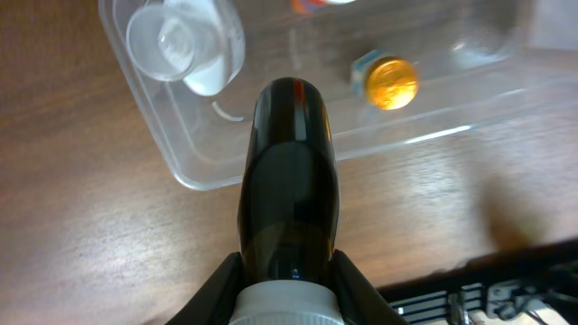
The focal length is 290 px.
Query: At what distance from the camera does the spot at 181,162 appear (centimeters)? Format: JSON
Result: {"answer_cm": 19.8}
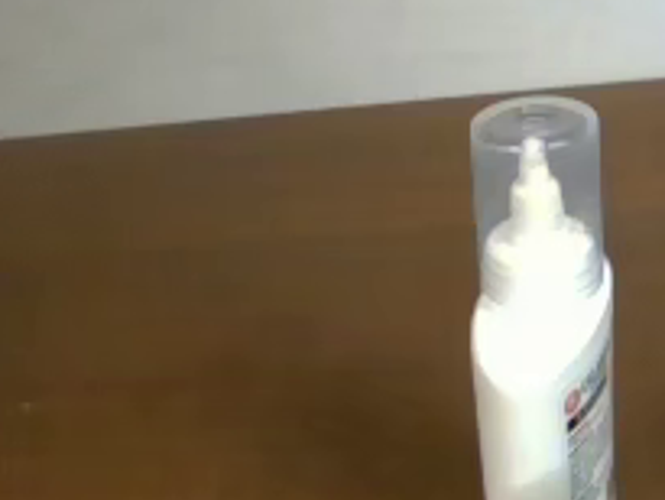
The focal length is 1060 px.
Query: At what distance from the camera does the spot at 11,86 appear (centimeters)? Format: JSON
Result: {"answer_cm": 68.4}
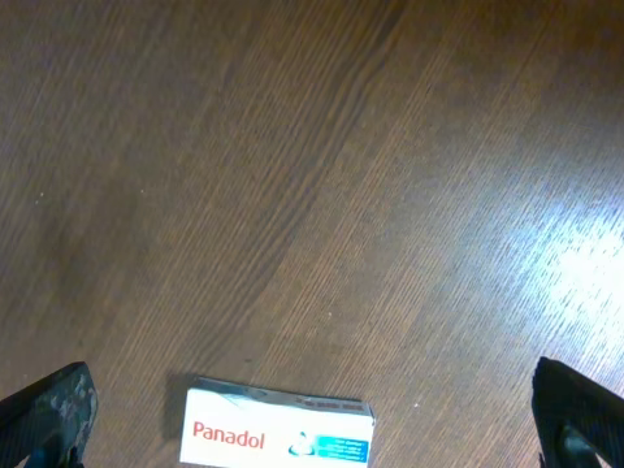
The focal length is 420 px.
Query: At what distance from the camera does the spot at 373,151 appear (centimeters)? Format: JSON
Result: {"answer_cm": 28.8}
